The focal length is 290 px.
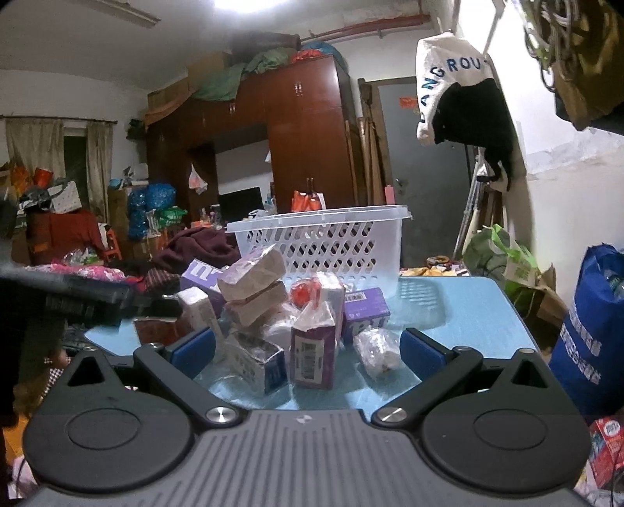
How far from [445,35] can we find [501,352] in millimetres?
1591

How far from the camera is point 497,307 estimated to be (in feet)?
1.070

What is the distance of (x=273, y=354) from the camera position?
9.11 inches

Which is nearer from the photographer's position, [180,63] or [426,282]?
[426,282]

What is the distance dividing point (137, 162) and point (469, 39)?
422.9cm

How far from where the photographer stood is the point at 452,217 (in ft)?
8.456

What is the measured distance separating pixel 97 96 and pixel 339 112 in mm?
3502

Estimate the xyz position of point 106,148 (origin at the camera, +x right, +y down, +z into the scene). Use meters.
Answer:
(-2.868, -1.576, 3.160)

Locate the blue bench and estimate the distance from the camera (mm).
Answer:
[468,304], 352 mm

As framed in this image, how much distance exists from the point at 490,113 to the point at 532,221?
548 mm

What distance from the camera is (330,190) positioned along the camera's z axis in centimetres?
263.9

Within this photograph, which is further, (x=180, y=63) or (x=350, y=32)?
(x=180, y=63)

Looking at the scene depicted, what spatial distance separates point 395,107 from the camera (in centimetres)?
252.7

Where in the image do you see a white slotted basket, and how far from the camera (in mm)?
[331, 242], 409 mm

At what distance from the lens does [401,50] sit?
98.84 inches

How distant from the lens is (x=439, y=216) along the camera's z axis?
2620 mm

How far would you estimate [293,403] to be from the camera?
8.39 inches

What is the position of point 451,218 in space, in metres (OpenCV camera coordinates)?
(1.386, -0.396, 2.582)

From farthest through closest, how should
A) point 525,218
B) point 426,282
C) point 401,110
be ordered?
point 401,110 > point 525,218 > point 426,282
